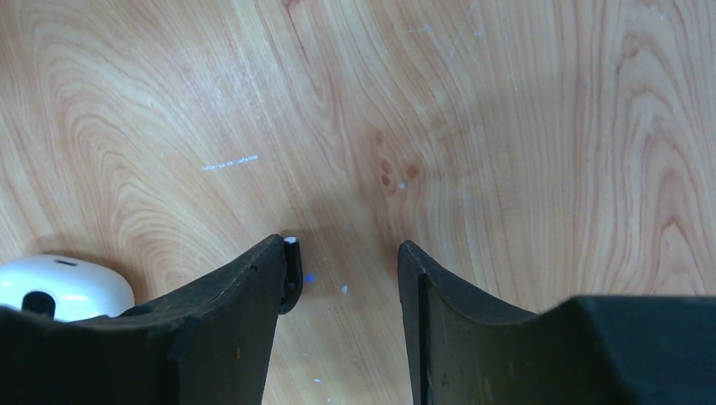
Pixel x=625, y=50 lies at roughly 0.13 m from the camera.
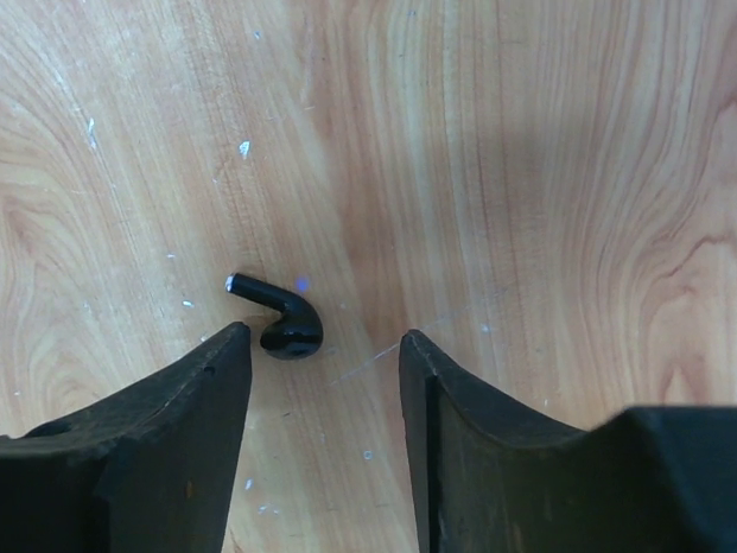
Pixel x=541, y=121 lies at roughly 0.14 m from the camera.
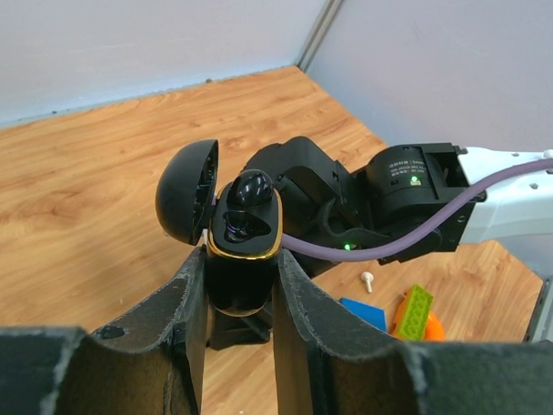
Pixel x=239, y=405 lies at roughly 0.41 m from the camera.
